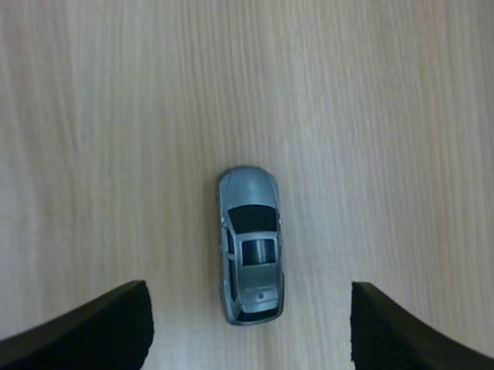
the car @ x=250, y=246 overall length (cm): 7
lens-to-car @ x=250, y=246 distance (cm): 15
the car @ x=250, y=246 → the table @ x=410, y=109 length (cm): 12
